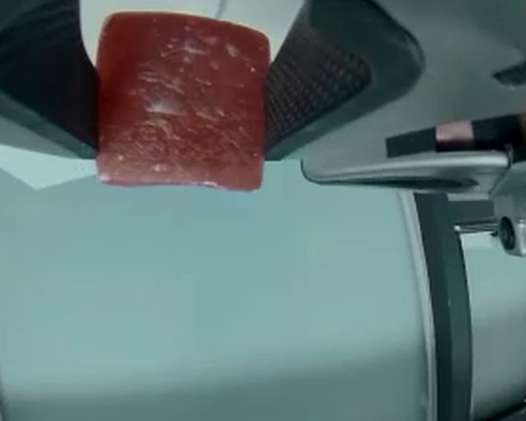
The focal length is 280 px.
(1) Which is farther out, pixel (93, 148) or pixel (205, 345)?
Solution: Pixel (205, 345).
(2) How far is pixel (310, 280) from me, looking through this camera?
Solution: 35.3 inches, roughly.
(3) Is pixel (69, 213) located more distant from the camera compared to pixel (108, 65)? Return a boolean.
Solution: True
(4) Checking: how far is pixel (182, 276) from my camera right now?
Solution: 32.9 inches or so.
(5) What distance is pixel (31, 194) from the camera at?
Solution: It's roughly 33.3 inches from the lens.
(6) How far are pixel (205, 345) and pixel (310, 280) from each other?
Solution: 15.3 inches
